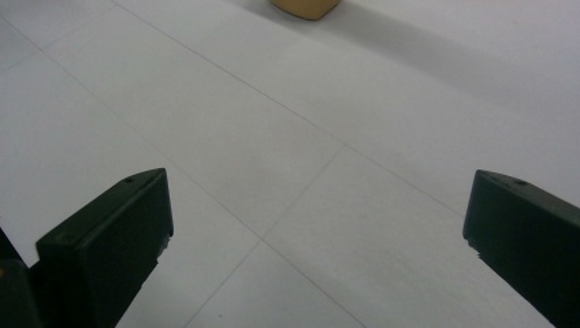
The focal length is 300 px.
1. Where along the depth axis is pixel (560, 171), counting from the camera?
8.0 inches.
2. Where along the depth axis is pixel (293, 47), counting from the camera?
11.0 inches.
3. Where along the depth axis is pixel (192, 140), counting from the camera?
9.1 inches.
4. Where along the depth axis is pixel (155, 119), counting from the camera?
9.6 inches.
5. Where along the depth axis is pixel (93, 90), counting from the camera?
10.4 inches.
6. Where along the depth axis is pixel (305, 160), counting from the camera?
8.6 inches.
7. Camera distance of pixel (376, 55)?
10.6 inches.
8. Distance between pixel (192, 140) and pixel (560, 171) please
10.4 inches.
